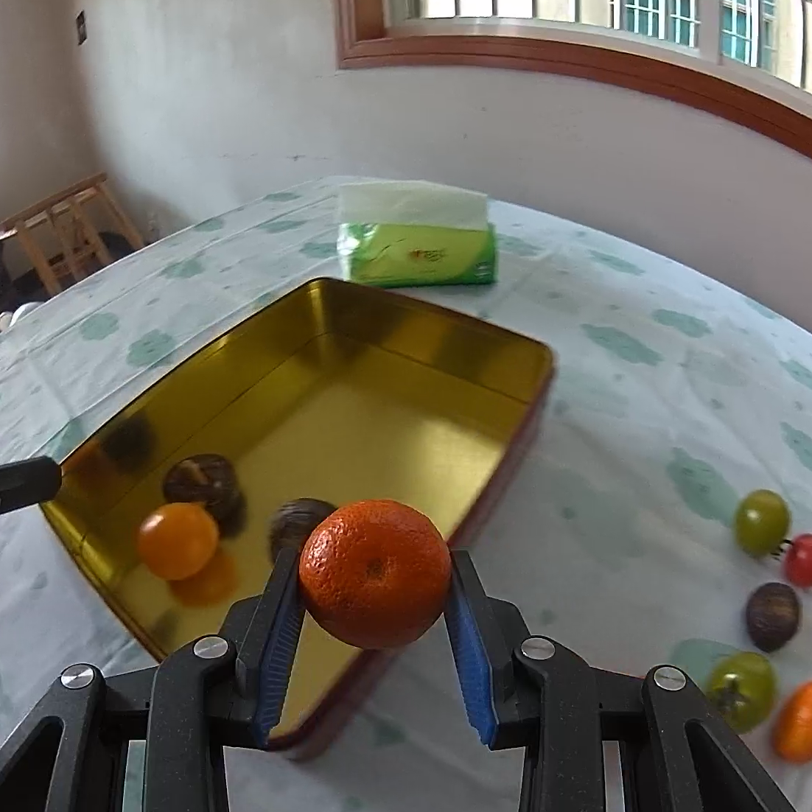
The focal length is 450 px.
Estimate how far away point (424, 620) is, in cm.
10.4
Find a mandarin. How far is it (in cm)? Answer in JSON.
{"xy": [373, 572], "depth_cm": 10.2}
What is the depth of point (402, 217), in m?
0.348
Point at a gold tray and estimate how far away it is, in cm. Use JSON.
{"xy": [443, 357], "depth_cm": 28.8}
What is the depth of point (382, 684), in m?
0.166
